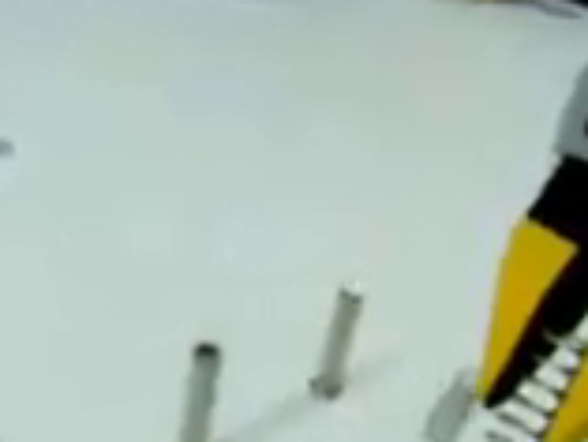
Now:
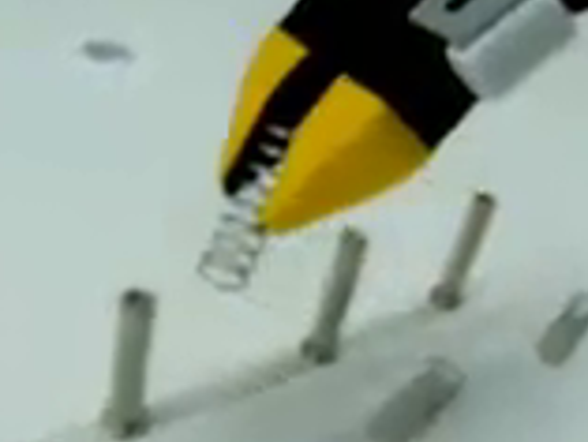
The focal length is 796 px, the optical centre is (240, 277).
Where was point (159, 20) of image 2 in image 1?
[42, 107]
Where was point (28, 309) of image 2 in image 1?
out of view
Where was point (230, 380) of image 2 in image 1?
out of view
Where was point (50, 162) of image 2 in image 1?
out of view
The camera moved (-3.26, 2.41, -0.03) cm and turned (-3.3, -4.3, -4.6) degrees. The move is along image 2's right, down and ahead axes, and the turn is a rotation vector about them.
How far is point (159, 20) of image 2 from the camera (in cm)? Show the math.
Match in image 1: (42, 107)
Lens distortion: too large to triangulate
Depth ≈ 61.7 cm
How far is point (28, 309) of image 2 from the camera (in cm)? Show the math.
Match in image 1: out of view, so can't triangulate
Depth ≈ 31.8 cm
